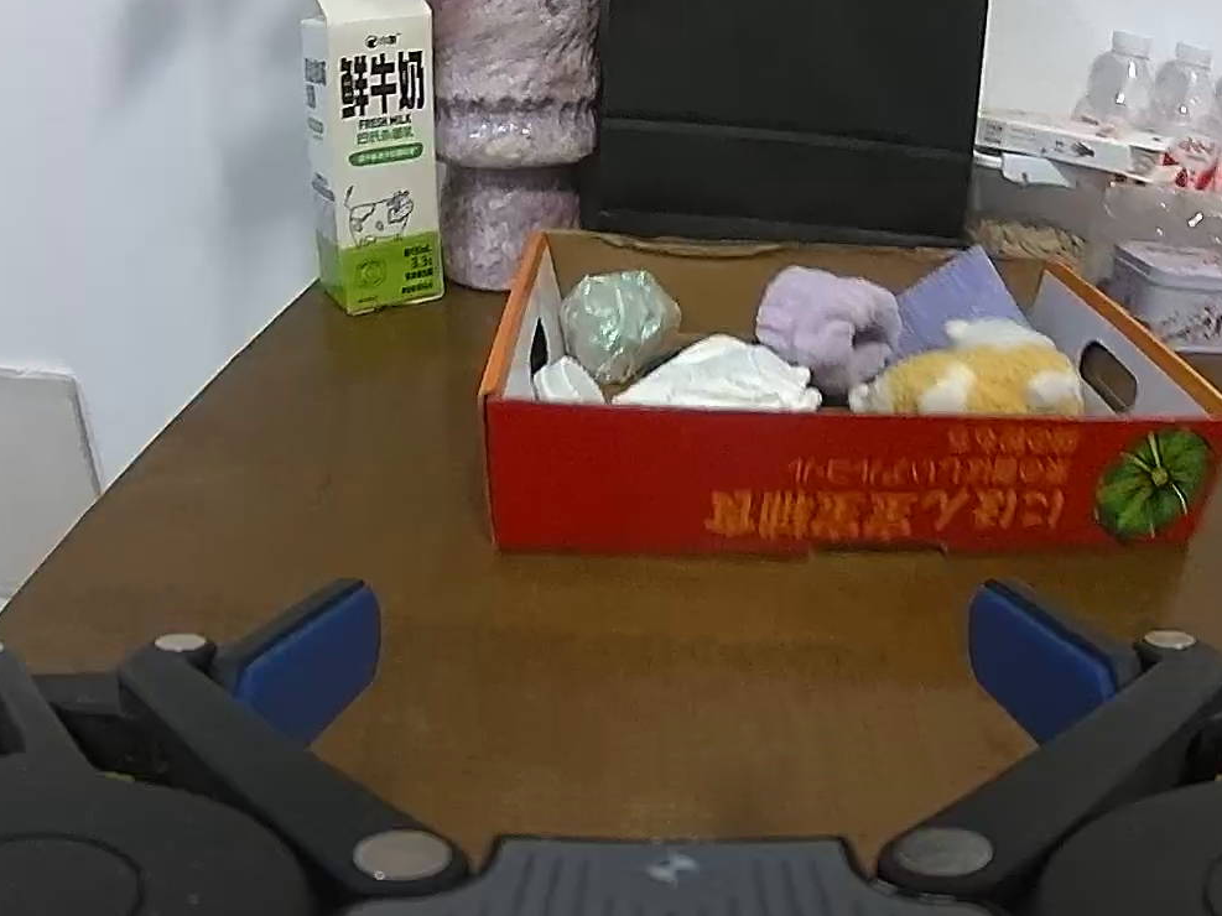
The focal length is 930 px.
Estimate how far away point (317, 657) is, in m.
0.11
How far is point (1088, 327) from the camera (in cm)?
50.0
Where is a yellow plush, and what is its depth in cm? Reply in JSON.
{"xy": [999, 368], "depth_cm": 40.0}
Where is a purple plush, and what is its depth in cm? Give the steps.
Pixel: (827, 323)
Endpoints: (810, 369), (846, 278)
Span in pixels = √((846 - 810)² + (369 - 278)²) = 98 px
Physical span ≈ 5.1 cm
Distance = focal length × physical span / span in pixels = 930 × 5.1 / 98 = 48.4 cm
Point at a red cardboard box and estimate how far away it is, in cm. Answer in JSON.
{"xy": [1129, 469], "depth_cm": 36.2}
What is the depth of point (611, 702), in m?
0.29
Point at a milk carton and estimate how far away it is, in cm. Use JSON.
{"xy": [367, 56], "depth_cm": 53.8}
